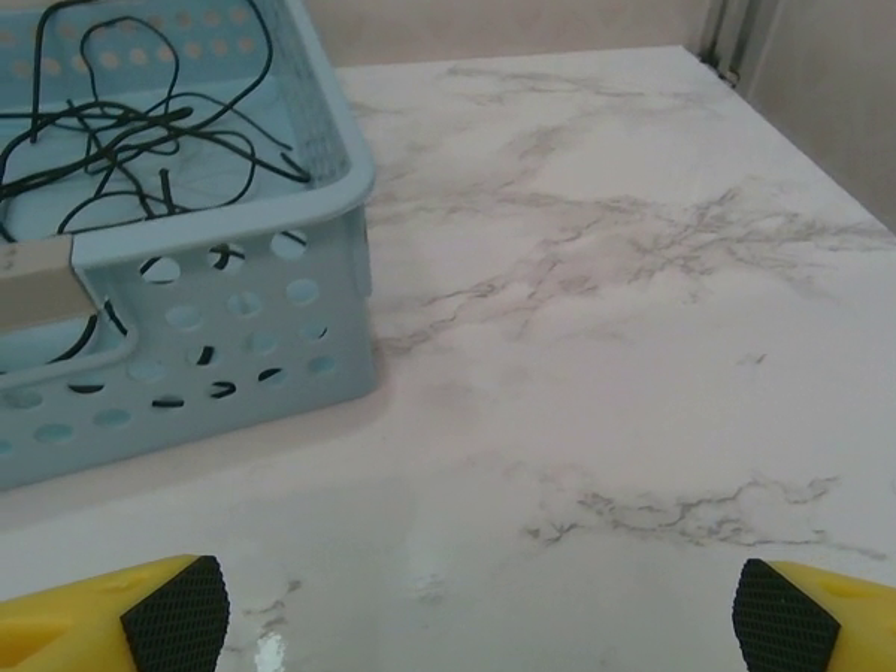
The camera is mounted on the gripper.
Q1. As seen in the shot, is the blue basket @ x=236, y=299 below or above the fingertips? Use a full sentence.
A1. In the shot, the blue basket @ x=236, y=299 is above the fingertips.

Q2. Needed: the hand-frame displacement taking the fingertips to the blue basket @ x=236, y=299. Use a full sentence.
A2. In the end effector's own frame, reaching the blue basket takes a move of 6.0 cm to the left, 2.4 cm up and 6.7 cm forward.

